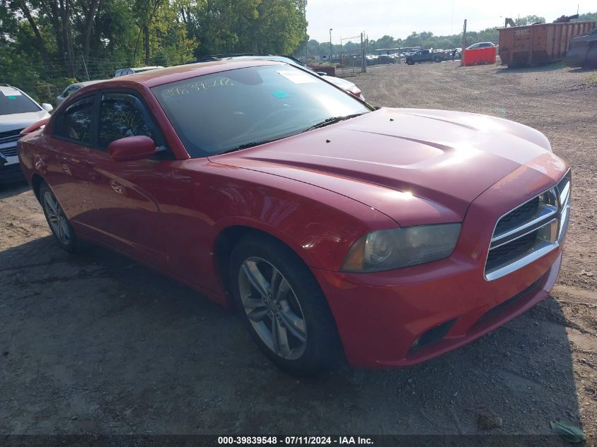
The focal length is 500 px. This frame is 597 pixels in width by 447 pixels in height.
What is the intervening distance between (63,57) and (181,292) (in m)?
26.7

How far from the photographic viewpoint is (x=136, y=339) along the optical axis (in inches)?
133

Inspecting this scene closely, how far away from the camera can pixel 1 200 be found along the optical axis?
7.65 metres

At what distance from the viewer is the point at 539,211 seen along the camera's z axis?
2.53 meters

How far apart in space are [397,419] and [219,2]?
50325 mm

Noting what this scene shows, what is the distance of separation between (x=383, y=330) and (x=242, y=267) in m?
0.92

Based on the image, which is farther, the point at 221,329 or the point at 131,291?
the point at 131,291

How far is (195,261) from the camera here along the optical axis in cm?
310

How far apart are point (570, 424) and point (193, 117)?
2.69m

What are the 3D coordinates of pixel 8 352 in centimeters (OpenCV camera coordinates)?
(-197, 87, 340)

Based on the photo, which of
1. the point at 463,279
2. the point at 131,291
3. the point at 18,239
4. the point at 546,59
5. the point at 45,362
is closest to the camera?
the point at 463,279

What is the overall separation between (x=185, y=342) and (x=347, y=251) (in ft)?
5.16

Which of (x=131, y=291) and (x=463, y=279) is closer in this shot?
(x=463, y=279)

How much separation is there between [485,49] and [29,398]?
35.2m

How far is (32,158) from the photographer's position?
16.5ft

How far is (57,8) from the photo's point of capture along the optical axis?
2549 centimetres

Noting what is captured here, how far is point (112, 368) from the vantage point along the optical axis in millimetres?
3087

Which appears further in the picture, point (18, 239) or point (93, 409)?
point (18, 239)

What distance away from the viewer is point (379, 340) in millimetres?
2226

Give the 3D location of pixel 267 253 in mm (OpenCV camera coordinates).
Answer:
(-157, 149, 2510)

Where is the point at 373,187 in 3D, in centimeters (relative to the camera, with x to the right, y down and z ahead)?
(36, -17, 238)

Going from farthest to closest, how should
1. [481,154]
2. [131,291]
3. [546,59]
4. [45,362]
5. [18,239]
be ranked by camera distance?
1. [546,59]
2. [18,239]
3. [131,291]
4. [45,362]
5. [481,154]

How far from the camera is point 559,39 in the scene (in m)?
23.9
